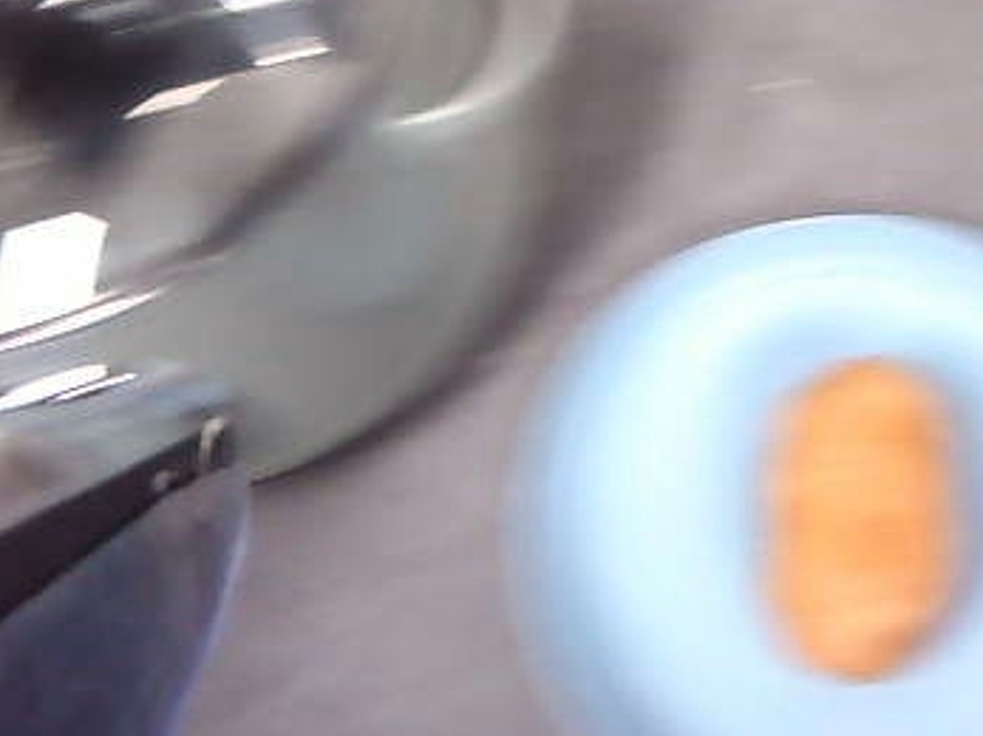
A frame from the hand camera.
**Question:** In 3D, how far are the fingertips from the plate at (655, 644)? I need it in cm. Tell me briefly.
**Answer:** The distance from the fingertips to the plate at (655, 644) is 27.1 centimeters.

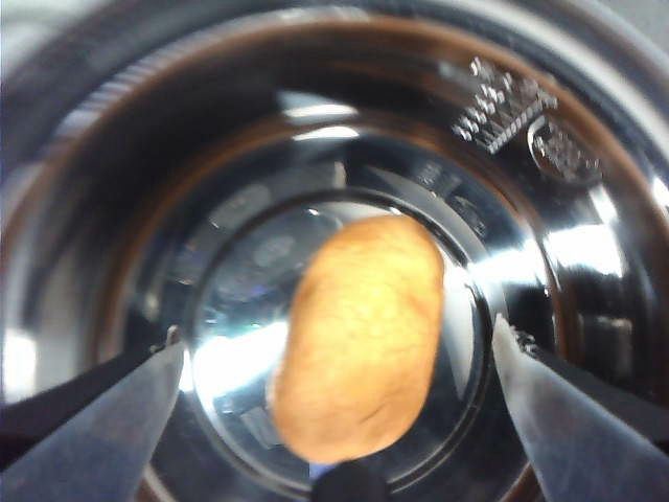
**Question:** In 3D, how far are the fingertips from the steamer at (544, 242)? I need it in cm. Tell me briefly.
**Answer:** The distance from the fingertips to the steamer at (544, 242) is 9.2 centimeters.

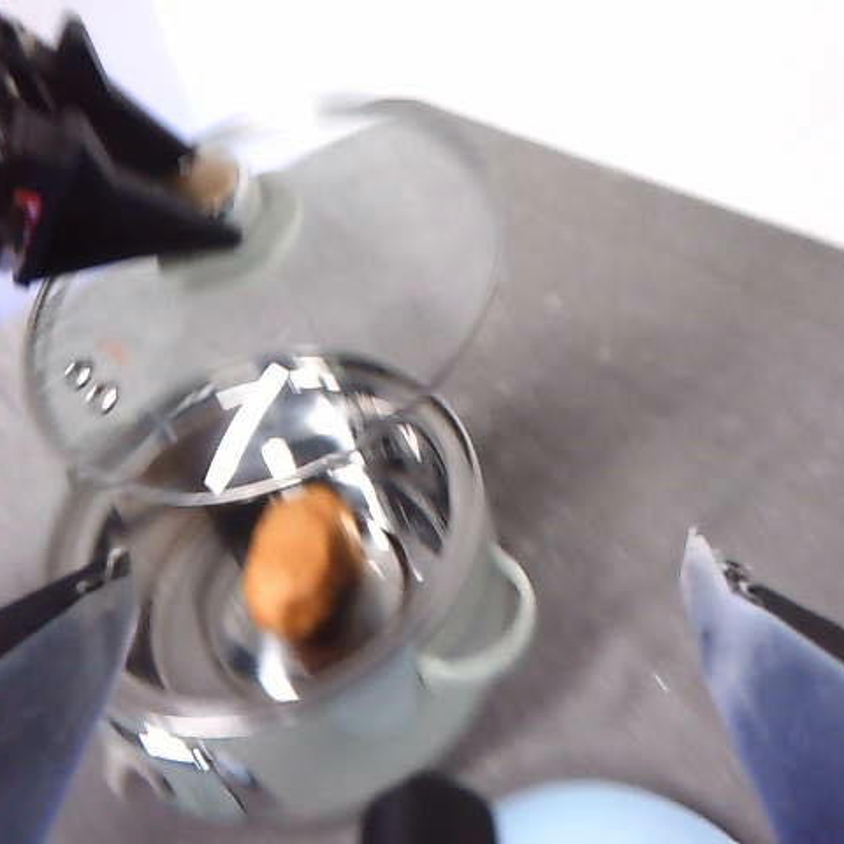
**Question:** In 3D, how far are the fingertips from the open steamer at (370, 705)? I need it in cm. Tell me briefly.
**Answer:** The distance from the fingertips to the open steamer at (370, 705) is 25.9 centimeters.

